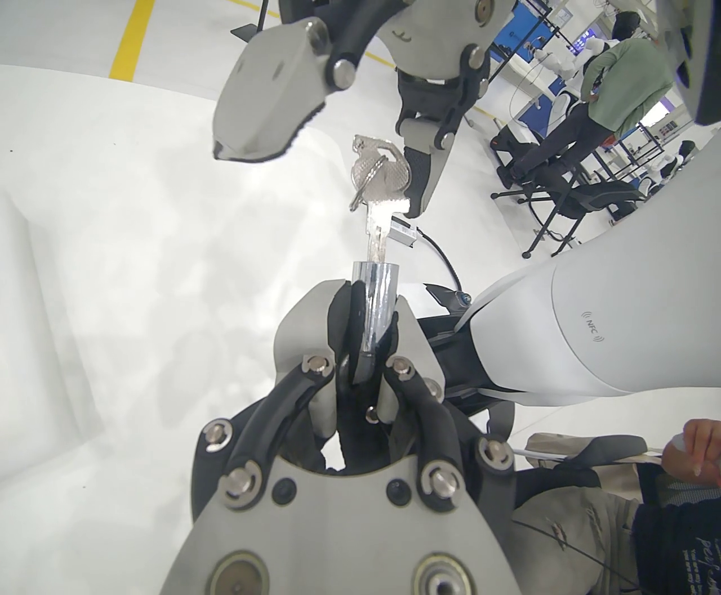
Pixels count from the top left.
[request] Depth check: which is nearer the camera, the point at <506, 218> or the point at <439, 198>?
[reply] The point at <439, 198>.
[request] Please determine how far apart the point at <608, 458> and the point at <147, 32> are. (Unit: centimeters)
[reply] Around 268.1 cm.
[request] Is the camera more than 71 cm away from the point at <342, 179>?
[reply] No.
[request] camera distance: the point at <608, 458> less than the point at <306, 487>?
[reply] No.
